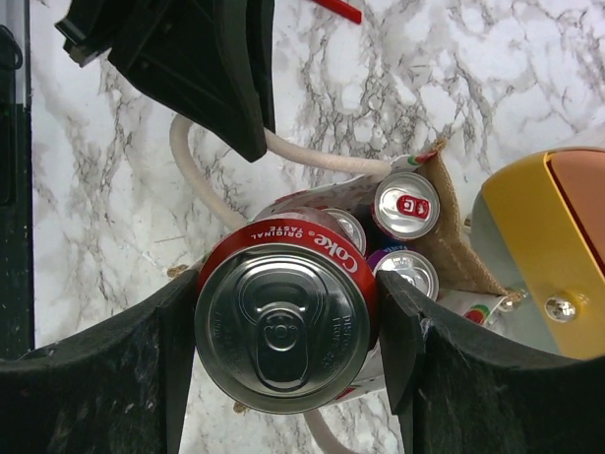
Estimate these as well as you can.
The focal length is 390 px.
the point at 409,316 camera distance (millimeters) ... 97
viewer distance to the point at 362,195 (millimeters) ... 308
the point at 125,260 distance from the point at 244,390 (millimeters) ... 326
range to the point at 142,375 (millimeters) ... 88
